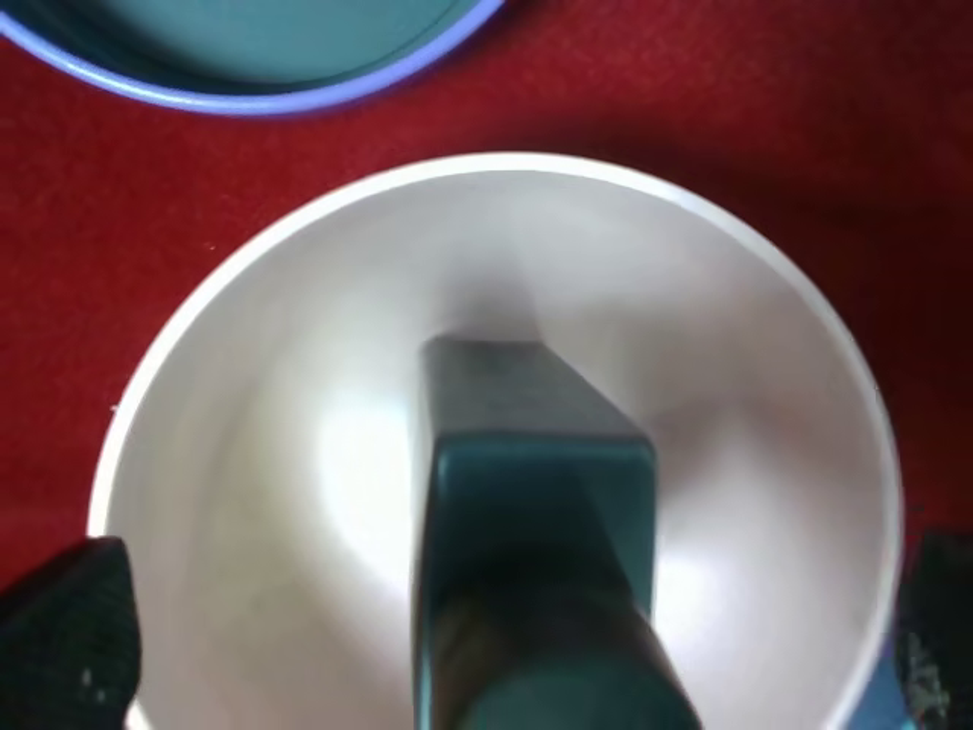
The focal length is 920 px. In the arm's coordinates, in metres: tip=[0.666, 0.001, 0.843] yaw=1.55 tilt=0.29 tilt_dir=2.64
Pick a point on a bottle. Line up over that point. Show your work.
Bottle: pixel (532, 519)
Where the gripper would land: (520, 594)
Gap right in the image: about 0.004 m
Gap up in the image: about 0.007 m
Image right, in the arm's axes = (cos(yaw), sin(yaw)) = (cos(1.55), sin(1.55)) = (0.021, 1.000)
Image up, in the arm's axes = (-sin(yaw), cos(yaw)) = (-1.000, 0.021)
Move = gap right * image right + gap up * image up = 0.004 * (0.021, 1.000) + 0.007 * (-1.000, 0.021) = (-0.007, 0.004) m
Target = tip + move = (0.666, 0.001) + (-0.007, 0.004) = (0.659, 0.005) m
Length of the move = sqrt((-0.007)^2 + 0.004^2) = 0.008 m
Lined up before moving (within 0.02 m)? 0.008 < 0.02, so yes
